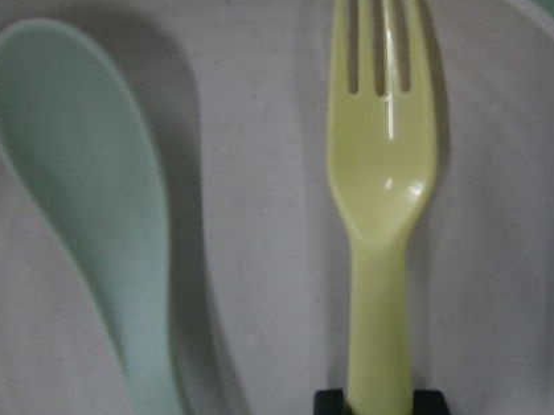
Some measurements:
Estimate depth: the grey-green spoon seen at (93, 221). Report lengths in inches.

6.2

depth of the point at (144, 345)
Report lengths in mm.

153

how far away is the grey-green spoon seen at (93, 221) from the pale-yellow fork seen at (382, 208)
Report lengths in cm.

7.2

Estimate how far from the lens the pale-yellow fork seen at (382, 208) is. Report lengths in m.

0.148

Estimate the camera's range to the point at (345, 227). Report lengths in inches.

6.1

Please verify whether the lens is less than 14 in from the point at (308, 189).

Yes.

